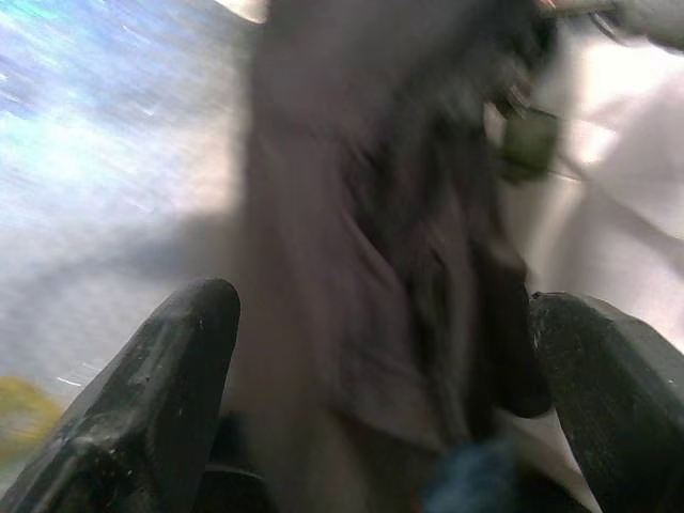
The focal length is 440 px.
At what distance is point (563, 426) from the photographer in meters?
0.084

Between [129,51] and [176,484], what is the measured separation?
17.5 centimetres

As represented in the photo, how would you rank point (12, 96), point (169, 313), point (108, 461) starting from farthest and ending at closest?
point (12, 96) > point (169, 313) > point (108, 461)

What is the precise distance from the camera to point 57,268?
0.187 m

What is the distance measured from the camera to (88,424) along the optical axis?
0.182 ft

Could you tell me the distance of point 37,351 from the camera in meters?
0.198

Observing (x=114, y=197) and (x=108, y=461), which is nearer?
(x=108, y=461)

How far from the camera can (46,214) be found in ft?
0.585

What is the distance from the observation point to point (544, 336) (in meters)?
0.093

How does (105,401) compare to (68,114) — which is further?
(68,114)

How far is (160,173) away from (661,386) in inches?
7.76

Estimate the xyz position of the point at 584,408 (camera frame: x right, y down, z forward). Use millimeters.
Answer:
(43, 28, 79)

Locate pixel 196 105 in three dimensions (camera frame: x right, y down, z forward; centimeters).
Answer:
(-6.8, -6.9, 19.8)

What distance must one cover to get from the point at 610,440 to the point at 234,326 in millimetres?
73

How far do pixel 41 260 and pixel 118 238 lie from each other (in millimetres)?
31

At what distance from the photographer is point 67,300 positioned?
0.196 m

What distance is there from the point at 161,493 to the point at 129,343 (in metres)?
0.023

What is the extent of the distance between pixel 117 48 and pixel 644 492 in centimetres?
21.3

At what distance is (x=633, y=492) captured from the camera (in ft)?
0.214

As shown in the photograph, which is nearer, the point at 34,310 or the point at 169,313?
the point at 169,313

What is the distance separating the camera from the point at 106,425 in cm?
5.5

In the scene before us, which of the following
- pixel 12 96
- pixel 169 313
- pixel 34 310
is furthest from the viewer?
pixel 34 310

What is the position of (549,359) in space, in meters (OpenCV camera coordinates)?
(0.043, 0.022, 0.091)
